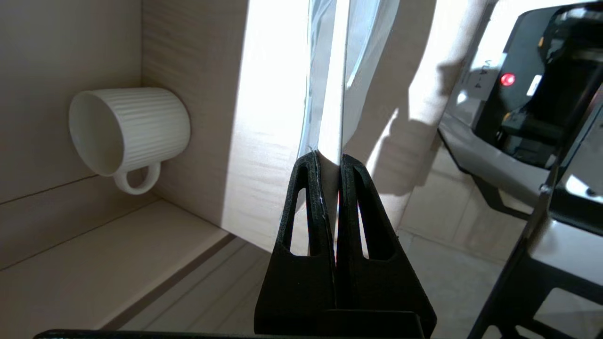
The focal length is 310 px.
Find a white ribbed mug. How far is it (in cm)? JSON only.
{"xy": [126, 132], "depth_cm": 30.0}
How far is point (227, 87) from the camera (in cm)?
34.4
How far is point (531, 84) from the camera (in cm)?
64.2
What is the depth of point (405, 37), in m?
0.264
